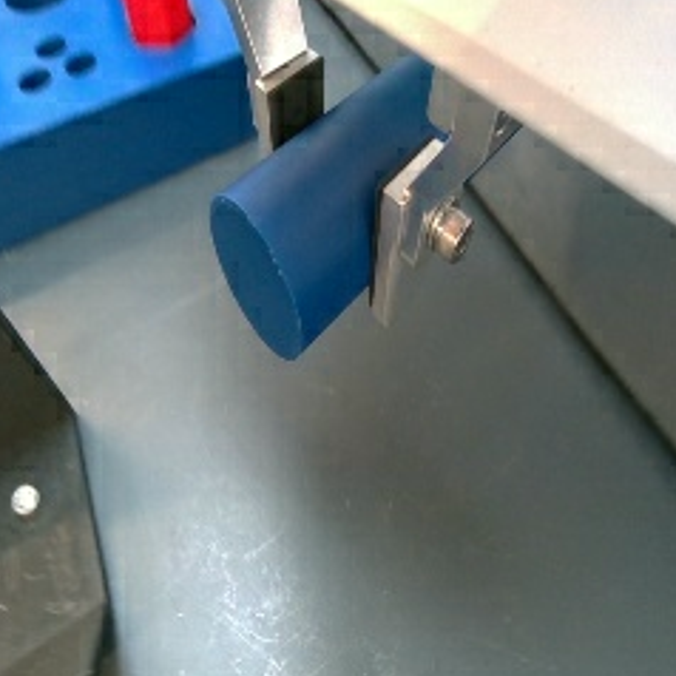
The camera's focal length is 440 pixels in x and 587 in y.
How much distance separates the camera from the point at (137,163) in cm? 27.2cm.
How far is the point at (200,489) from me, looking through this camera in cm? Maybe 20.3cm.
The point at (103,100) — depth in cm? Around 24.2cm.
If I'm looking through this camera, how far away is the point at (413,666) in cm? Estimated at 17.7cm.
Which lies at a shorter distance from the camera: the point at (512,424) or the point at (83,583)? The point at (83,583) is in front.
what is distance of the point at (296,495) to the camera
Answer in cm. It's about 20.4cm away.
In the actual world, the point at (413,666) is how far from the point at (200,489) in cm? Somewhere around 10.7cm.
